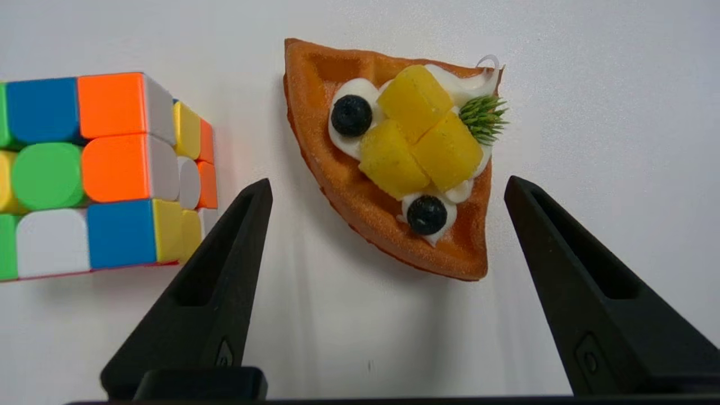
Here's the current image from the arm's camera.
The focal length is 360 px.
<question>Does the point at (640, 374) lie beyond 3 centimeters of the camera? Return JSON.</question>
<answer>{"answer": true}</answer>
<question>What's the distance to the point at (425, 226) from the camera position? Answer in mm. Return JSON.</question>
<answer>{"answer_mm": 132}</answer>
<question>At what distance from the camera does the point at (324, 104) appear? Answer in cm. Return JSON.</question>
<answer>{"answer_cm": 14.4}</answer>
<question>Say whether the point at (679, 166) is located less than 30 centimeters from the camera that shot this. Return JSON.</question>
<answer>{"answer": true}</answer>
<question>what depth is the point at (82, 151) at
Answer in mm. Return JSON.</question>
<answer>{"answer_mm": 111}</answer>
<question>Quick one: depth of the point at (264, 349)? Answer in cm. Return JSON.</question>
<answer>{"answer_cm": 15.5}</answer>
